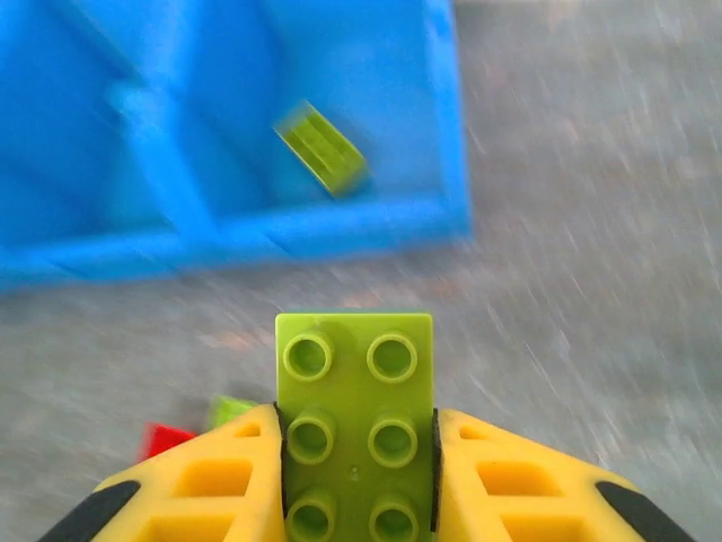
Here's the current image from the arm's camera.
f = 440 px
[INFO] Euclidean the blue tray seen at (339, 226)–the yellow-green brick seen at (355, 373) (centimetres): 15.8
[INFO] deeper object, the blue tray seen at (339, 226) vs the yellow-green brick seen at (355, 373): blue tray
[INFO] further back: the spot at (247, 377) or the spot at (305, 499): spot at (247, 377)
